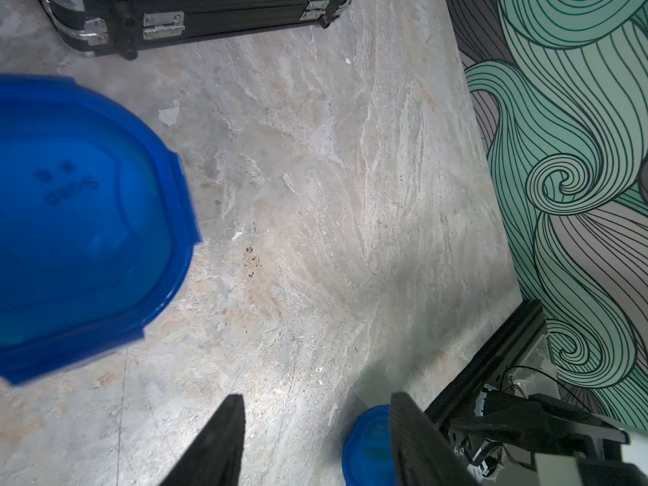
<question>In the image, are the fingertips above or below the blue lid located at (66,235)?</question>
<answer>below</answer>
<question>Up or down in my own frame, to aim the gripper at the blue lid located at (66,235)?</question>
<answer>up</answer>
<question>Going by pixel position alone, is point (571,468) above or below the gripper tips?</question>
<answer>below</answer>
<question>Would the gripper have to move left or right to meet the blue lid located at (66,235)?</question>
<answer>left</answer>
